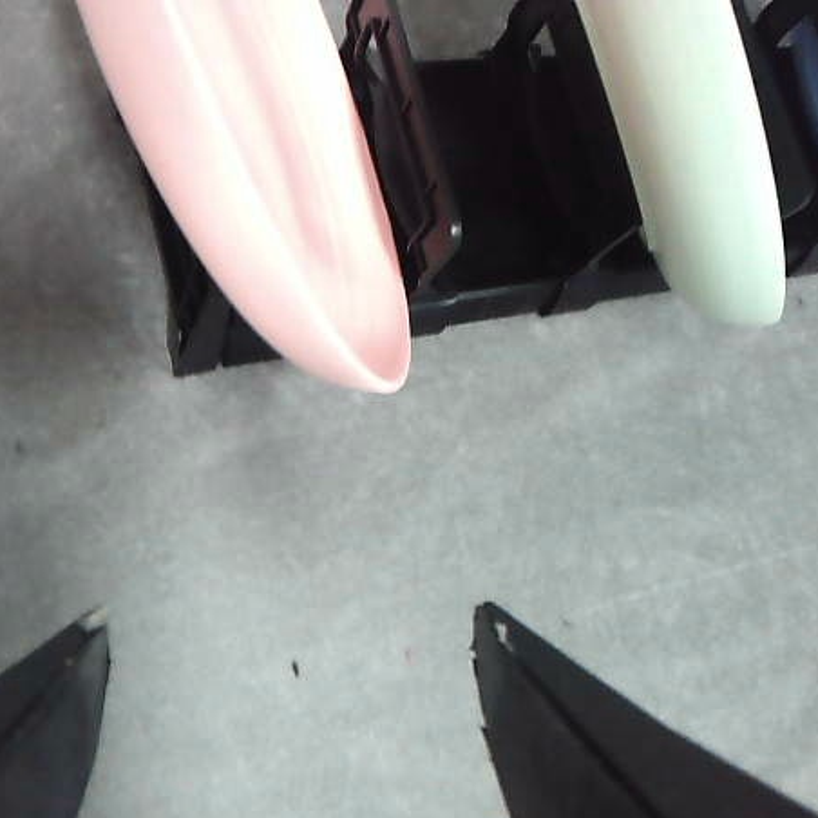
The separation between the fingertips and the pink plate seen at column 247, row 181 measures 9.0 cm.
